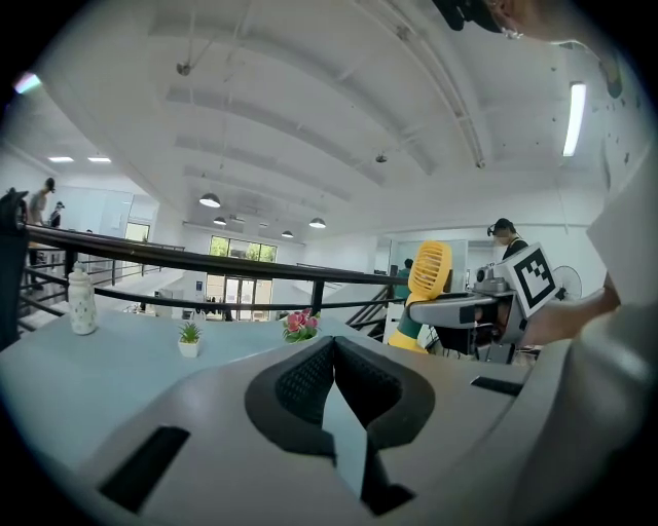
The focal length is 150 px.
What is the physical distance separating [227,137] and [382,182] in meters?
4.066

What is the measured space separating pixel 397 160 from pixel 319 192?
8.486ft

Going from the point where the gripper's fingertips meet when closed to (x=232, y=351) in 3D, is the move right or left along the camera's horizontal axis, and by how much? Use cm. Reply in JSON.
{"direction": "left", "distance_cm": 28.8}

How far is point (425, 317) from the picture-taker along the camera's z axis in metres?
0.154

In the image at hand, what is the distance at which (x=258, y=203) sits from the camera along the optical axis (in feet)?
17.825

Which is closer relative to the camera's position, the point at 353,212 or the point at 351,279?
the point at 351,279

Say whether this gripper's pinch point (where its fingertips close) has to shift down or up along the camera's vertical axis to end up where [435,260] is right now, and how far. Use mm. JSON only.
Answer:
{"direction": "up", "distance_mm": 55}

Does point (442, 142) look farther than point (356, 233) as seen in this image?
No

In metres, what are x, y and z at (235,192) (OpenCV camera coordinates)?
(-3.201, -2.367, 4.610)

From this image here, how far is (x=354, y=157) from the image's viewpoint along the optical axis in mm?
3286

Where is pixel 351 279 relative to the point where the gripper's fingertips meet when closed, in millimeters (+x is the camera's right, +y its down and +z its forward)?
(148, 80, 985)

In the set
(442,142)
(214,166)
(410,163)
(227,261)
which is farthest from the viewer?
(214,166)

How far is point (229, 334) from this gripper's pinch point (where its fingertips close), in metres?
0.546

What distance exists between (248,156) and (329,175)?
2.211m

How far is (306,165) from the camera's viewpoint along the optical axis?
3.672 meters

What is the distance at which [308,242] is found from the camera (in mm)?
6810

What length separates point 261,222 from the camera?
19.163 ft

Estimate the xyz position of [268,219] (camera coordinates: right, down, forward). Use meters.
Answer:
(-2.472, -1.726, 6.004)

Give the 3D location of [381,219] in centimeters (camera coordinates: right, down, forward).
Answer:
(160.1, -128.3, 450.1)

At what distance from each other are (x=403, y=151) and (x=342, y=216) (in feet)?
10.529

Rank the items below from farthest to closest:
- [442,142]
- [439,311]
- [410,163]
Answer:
1. [410,163]
2. [442,142]
3. [439,311]

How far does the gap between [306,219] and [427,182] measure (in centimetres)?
462.0

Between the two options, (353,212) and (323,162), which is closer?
(323,162)

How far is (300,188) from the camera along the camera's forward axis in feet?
15.176

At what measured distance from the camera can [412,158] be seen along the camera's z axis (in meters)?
2.714

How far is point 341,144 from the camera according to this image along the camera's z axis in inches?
114.41

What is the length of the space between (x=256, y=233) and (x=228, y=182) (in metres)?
2.238
